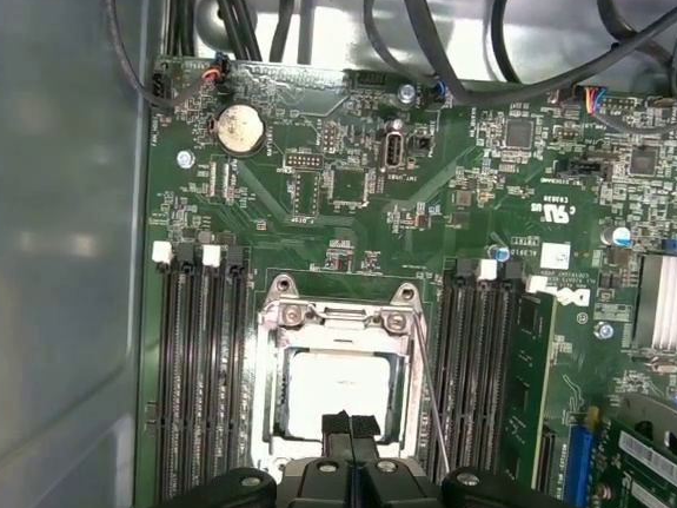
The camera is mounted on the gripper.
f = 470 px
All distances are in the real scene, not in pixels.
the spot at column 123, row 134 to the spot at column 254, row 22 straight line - 8.5 centimeters
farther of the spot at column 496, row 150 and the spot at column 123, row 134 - the spot at column 496, row 150
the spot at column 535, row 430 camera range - 19.0 centimeters
